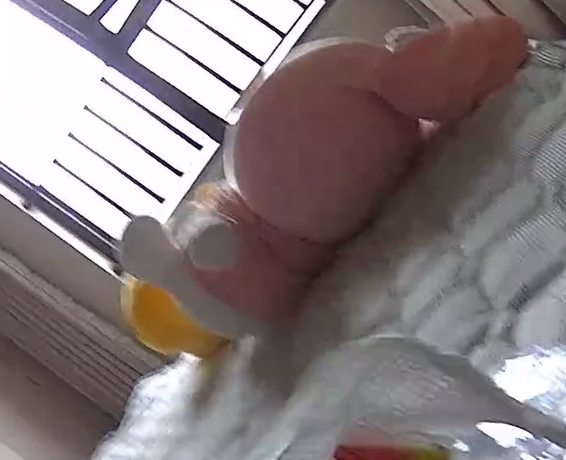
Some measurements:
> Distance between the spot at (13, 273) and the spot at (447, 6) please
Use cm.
Just about 194.7 cm.
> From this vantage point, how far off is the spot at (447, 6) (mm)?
Somewhere near 983 mm.
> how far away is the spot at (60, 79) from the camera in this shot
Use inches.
89.3 in, roughly.
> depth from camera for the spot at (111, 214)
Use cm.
Roughly 240.1 cm.
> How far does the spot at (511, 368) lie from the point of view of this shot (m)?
The spot at (511, 368) sits about 0.267 m away.
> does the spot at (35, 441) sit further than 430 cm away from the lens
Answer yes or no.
No.
